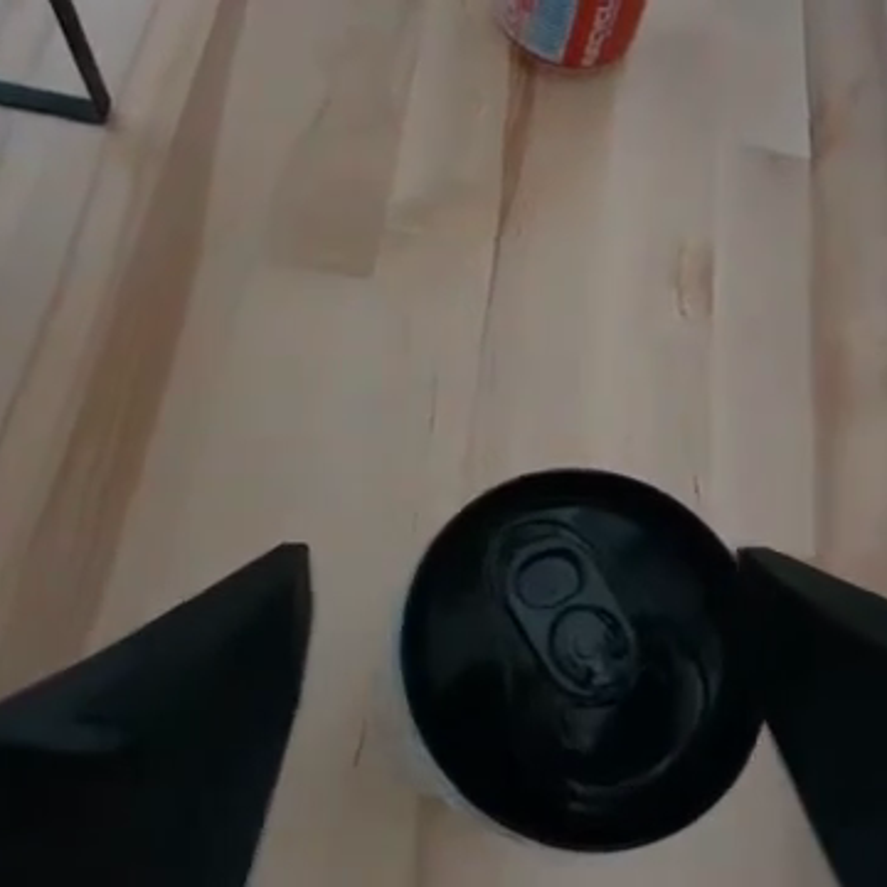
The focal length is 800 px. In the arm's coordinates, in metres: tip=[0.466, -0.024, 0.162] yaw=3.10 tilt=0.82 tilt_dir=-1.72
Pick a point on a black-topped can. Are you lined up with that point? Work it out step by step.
Black-topped can: pixel (582, 646)
Going straight down, the gripper lands at: (526, 611)
Offset right in the picture ≈ 0.008 m
Offset up in the picture ≈ -0.006 m
Picture right, in the arm's axes = (cos(yaw), sin(yaw)) = (cos(3.10), sin(3.10)) = (-0.999, 0.042)
Picture up, in the arm's axes = (-sin(yaw), cos(yaw)) = (-0.042, -0.999)
Move = offset right × picture right + offset up × picture up = 0.008 × (-0.999, 0.042) + (-0.006) × (-0.042, -0.999) = (-0.008, 0.006) m
Target = tip + move = (0.466, -0.024) + (-0.008, 0.006) = (0.458, -0.018) m
Distance to move = √((-0.008)² + 0.006²) = 0.010 m
Lined up (within 0.02 m)? 0.010 < 0.02, so yes
